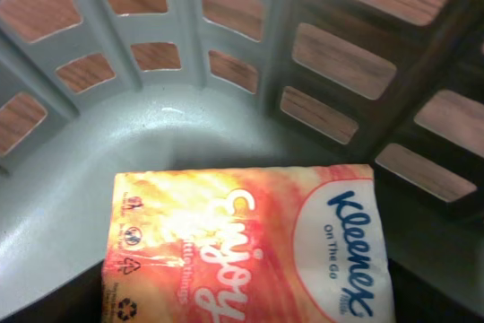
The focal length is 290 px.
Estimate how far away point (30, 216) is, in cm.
10.0
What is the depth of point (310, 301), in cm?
6.8
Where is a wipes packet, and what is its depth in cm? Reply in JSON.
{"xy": [247, 245], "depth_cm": 7.3}
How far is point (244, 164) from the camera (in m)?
0.107
